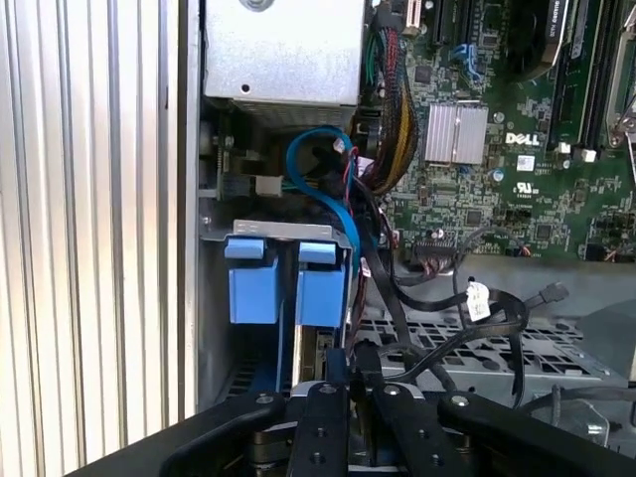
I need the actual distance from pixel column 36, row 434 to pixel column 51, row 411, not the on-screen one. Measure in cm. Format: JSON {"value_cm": 3}
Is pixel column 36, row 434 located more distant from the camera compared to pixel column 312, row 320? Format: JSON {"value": true}
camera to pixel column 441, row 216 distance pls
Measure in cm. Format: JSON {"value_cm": 31}
